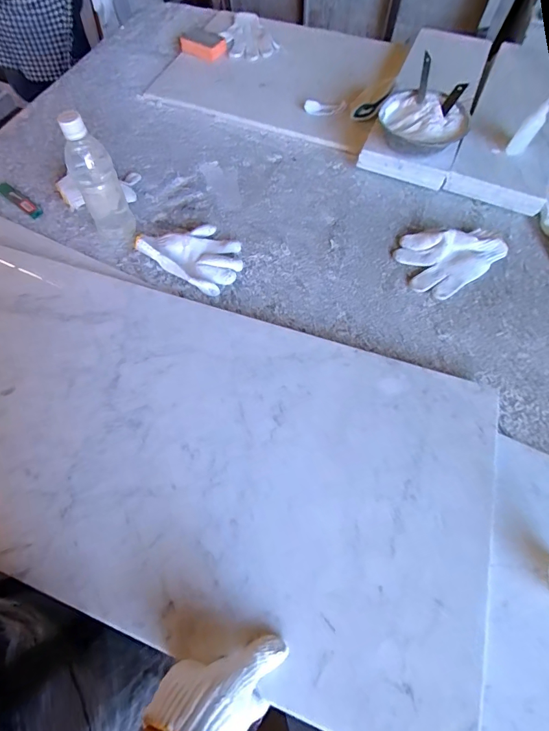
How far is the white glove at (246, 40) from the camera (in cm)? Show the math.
Edge pixels: (235, 14), (268, 57)
Actual size ≈ 13.3 cm
Apparent size = sqrt((268 - 235)^2 + (57 - 14)^2) = 54 px
Focal length ≈ 380 px
Depth = focal length * actual size / apparent size = 380 * 13.3 / 54 = 93.6 cm
